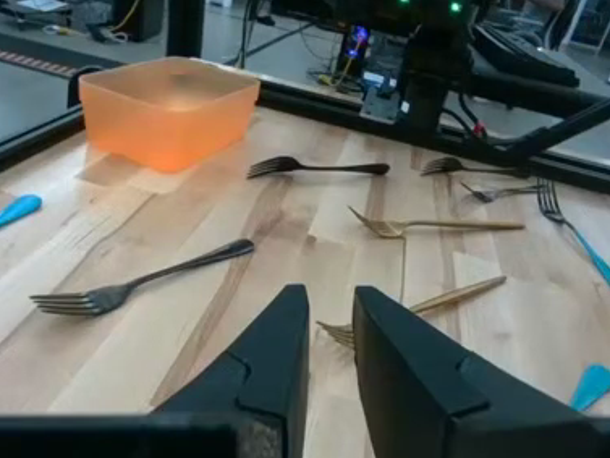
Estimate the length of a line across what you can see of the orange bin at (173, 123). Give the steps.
Real size: about 19.1 cm
Opposite edges: (87, 130), (256, 98)
Size in pixels = sqrt((256 - 87)^2 + (130 - 98)^2) = 172 px
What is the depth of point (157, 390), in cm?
28.3
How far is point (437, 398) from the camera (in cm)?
6.3
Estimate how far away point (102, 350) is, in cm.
30.0
